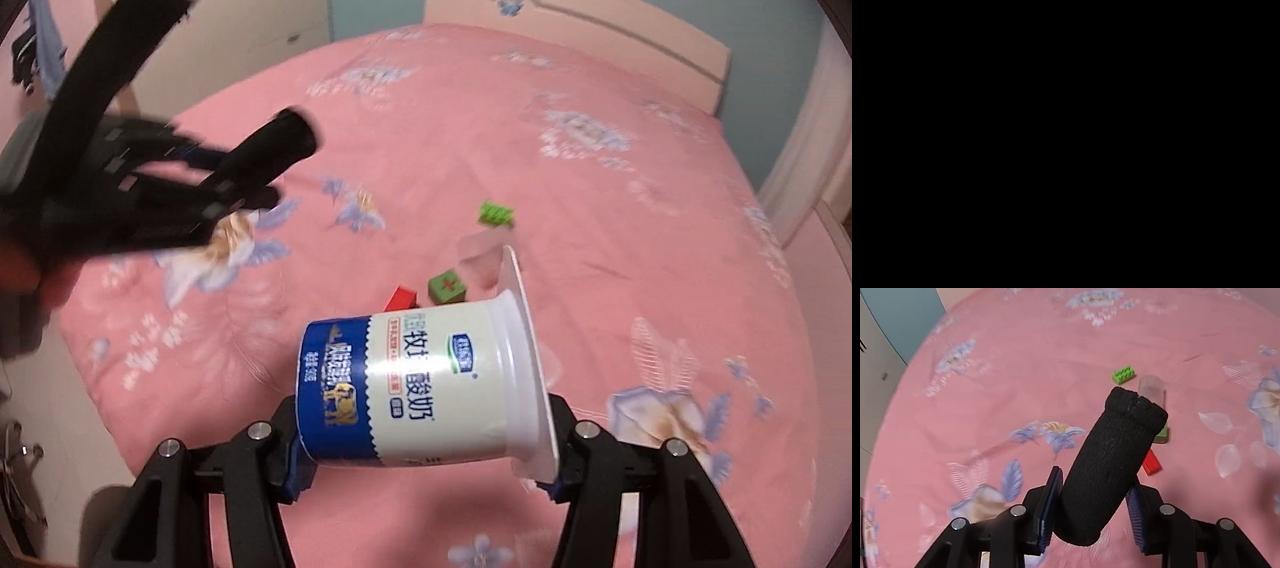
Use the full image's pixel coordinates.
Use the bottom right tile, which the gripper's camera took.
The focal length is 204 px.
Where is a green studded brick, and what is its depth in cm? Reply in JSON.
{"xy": [1123, 374], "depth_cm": 39.2}
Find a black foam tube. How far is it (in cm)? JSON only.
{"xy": [1112, 466], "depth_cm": 9.0}
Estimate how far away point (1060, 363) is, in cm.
47.4
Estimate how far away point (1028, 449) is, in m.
0.343
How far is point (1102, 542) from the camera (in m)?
0.245
